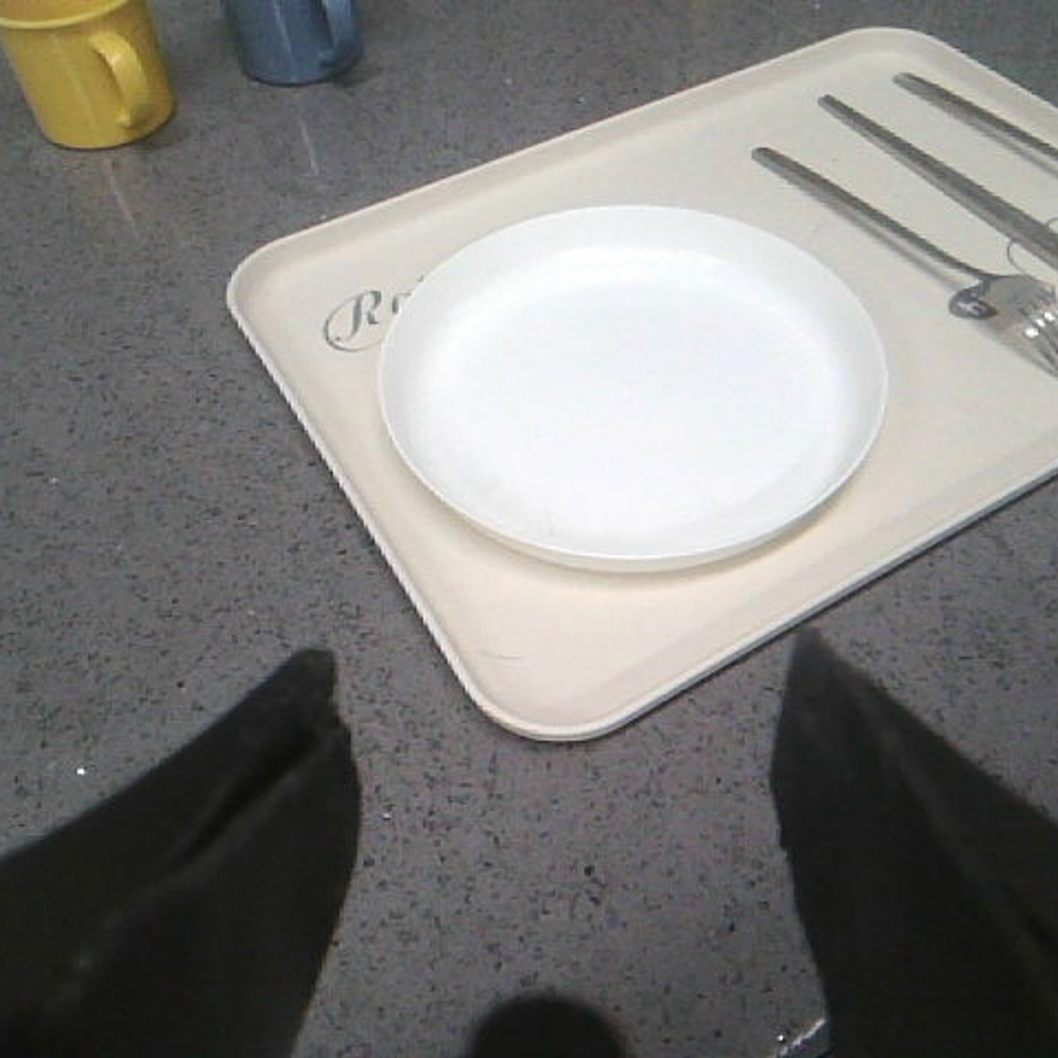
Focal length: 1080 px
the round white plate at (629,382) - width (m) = 0.180
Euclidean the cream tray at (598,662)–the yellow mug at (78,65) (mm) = 370
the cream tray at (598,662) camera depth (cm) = 33.1
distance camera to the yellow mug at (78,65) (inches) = 19.3
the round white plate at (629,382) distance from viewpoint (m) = 0.407
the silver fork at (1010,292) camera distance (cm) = 42.9
